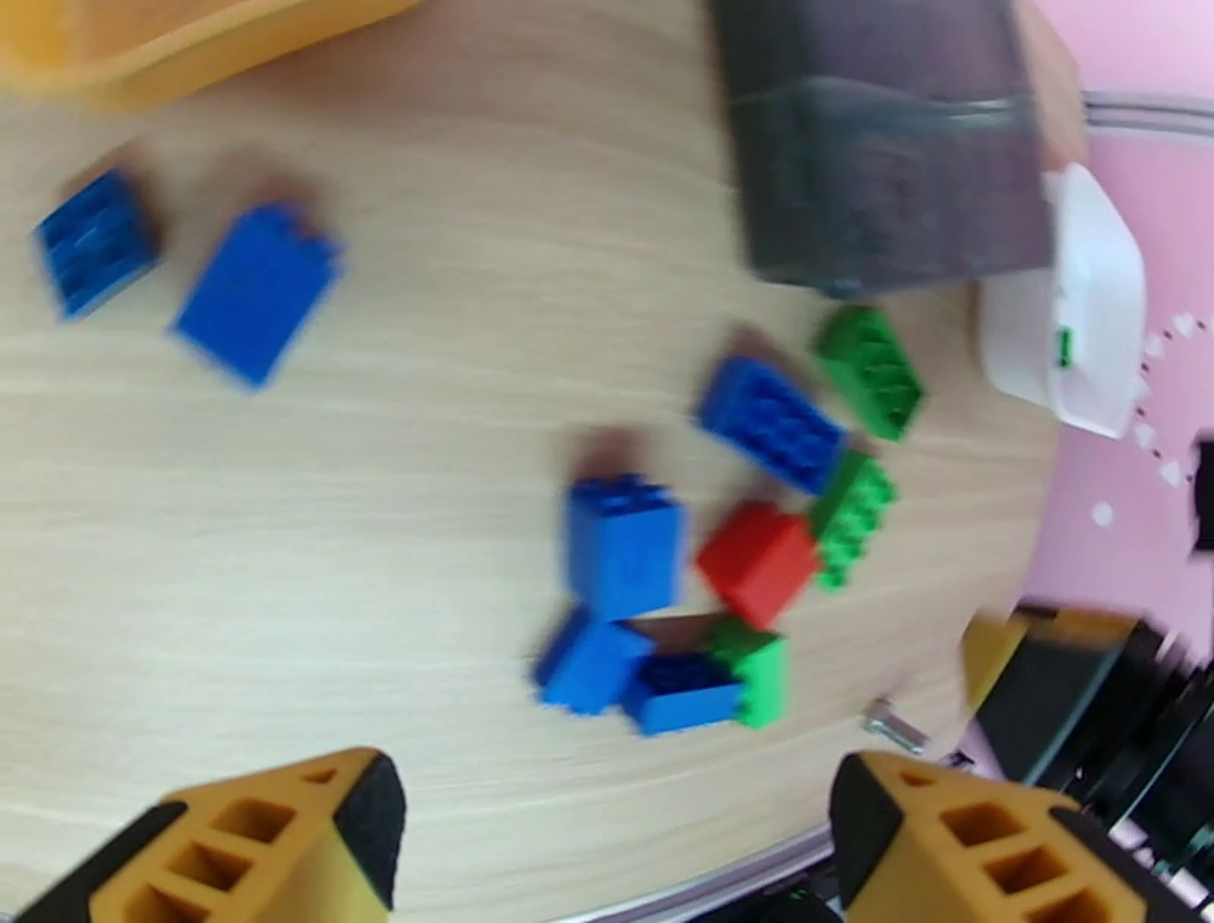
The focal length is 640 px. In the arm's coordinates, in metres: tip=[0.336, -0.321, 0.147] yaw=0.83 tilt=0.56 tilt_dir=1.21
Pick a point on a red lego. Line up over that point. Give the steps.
Red lego: at (761, 559)
Spot straight below the gripper: (408, 523)
Gap right in the image ≈ 0.126 m
Gap up in the image ≈ -0.026 m
Image right, in the arm's axes = (cos(yaw), sin(yaw)) = (cos(0.83), sin(0.83)) = (0.675, 0.738)
Image up, in the arm's axes = (-sin(yaw), cos(yaw)) = (-0.738, 0.675)
Move = gap right * image right + gap up * image up = 0.126 * (0.675, 0.738) + (-0.026) * (-0.738, 0.675) = (0.104, 0.075) m
New position = tip + move = (0.336, -0.321) + (0.104, 0.075) = (0.440, -0.246) m
Distance to move = sqrt(0.104^2 + 0.075^2) = 0.128 m
Lined up to begin with (within 0.02 m)? 0.128 >= 0.02, so no
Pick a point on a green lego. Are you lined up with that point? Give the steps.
Green lego: at (862, 357)
Spot straight below the gripper: (408, 523)
Gap right in the image ≈ 0.190 m
Gap up in the image ≈ 0.050 m
Image right, in the arm's axes = (cos(yaw), sin(yaw)) = (cos(0.83), sin(0.83)) = (0.675, 0.738)
Image up, in the arm's axes = (-sin(yaw), cos(yaw)) = (-0.738, 0.675)
Move = gap right * image right + gap up * image up = 0.190 * (0.675, 0.738) + 0.050 * (-0.738, 0.675) = (0.091, 0.174) m
New position = tip + move = (0.336, -0.321) + (0.091, 0.174) = (0.427, -0.147) m
Distance to move = sqrt(0.091^2 + 0.174^2) = 0.196 m
Lined up (within 0.02 m)? 0.196 >= 0.02, so no
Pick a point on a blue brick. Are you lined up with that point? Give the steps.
Blue brick: at (625, 524)
Spot straight below the gripper: (408, 523)
Gap right in the image ≈ 0.064 m
Gap up in the image ≈ 0.000 m
Image right, in the arm's axes = (cos(yaw), sin(yaw)) = (cos(0.83), sin(0.83)) = (0.675, 0.738)
Image up, in the arm's axes = (-sin(yaw), cos(yaw)) = (-0.738, 0.675)
Move = gap right * image right + gap up * image up = 0.064 * (0.675, 0.738) + 0.000 * (-0.738, 0.675) = (0.043, 0.047) m
New position = tip + move = (0.336, -0.321) + (0.043, 0.047) = (0.379, -0.274) m
Distance to move = sqrt(0.043^2 + 0.047^2) = 0.064 m
Lined up (within 0.02 m)? 0.064 >= 0.02, so no
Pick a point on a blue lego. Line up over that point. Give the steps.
Blue lego: at (272, 270)
Spot straight below the gripper: (408, 523)
Gap right in the image ≈ -0.039 m
Gap up in the image ≈ 0.082 m
Image right, in the arm's axes = (cos(yaw), sin(yaw)) = (cos(0.83), sin(0.83)) = (0.675, 0.738)
Image up, in the arm's axes = (-sin(yaw), cos(yaw)) = (-0.738, 0.675)
Move = gap right * image right + gap up * image up = -0.039 * (0.675, 0.738) + 0.082 * (-0.738, 0.675) = (-0.087, 0.027) m
New position = tip + move = (0.336, -0.321) + (-0.087, 0.027) = (0.249, -0.294) m
Distance to move = sqrt((-0.087)^2 + 0.027^2) = 0.091 m
Lined up to begin with (within 0.02 m)? 0.091 >= 0.02, so no
